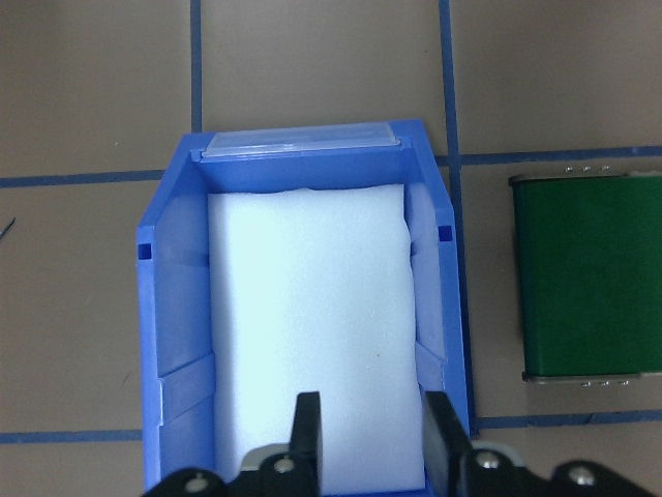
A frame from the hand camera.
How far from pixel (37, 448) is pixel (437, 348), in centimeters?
about 37.6 centimeters
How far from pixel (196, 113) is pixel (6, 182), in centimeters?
about 19.2 centimeters
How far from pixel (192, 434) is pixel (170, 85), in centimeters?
about 31.4 centimeters
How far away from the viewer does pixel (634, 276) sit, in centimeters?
about 36.1 centimeters
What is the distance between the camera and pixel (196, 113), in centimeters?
about 45.3 centimeters
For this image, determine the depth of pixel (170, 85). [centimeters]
about 45.6 centimeters
